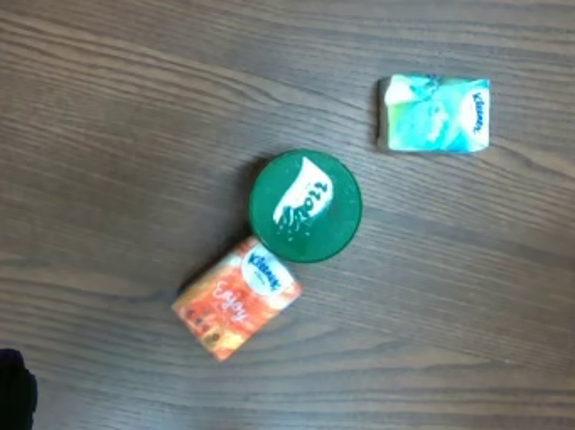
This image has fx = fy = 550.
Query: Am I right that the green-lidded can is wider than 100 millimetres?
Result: No
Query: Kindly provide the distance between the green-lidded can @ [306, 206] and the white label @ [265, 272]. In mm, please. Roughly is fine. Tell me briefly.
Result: That's roughly 80 millimetres.
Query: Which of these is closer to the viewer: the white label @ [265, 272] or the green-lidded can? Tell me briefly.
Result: It looks like the green-lidded can is nearer.
